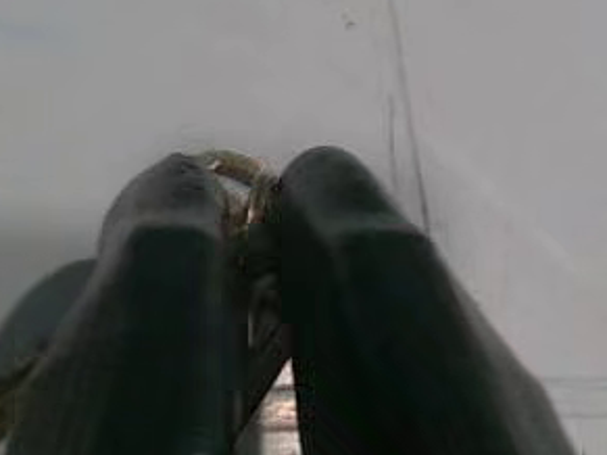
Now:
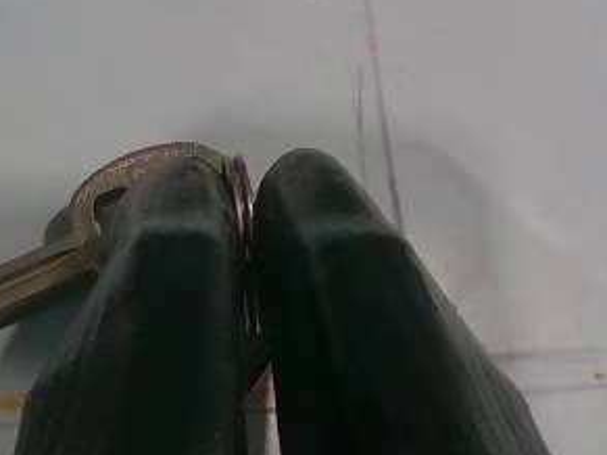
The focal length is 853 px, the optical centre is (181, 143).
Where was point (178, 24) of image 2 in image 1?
[218, 47]
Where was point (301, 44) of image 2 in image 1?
[335, 72]
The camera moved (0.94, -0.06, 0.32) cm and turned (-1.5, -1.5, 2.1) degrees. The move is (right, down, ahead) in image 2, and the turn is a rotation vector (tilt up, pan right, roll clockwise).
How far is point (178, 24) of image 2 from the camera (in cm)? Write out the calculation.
Match in image 1: (218, 47)
Lens distortion: small
With the camera's turn undone = (218, 47) rotated by (1.5, 1.5, -2.1) degrees = (237, 22)
Parallax in x = 237 - 178 = 59 px
Pixels from centre = 237 - 181 = 56 px
Depth = (focal length · move right - pixels from centre · move ahead) / parallax = (853 · 0.94 - 56 · 0.32) / 59 = (801.82 - 17.92) / 59 = 783.9 / 59 = 13.3 cm
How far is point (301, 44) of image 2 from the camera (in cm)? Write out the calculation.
Match in image 1: (335, 72)
Lens distortion: small
With the camera's turn undone = (335, 72) rotated by (1.5, 1.5, -2.1) degrees = (355, 43)
Parallax in x = 355 - 301 = 54 px
Pixels from centre = 355 - 181 = 174 px
Depth = (focal length · move right - pixels from centre · move ahead) / parallax = (853 · 0.94 - 174 · 0.32) / 54 = (801.82 - 55.68) / 54 = 746.14 / 54 = 13.8 cm
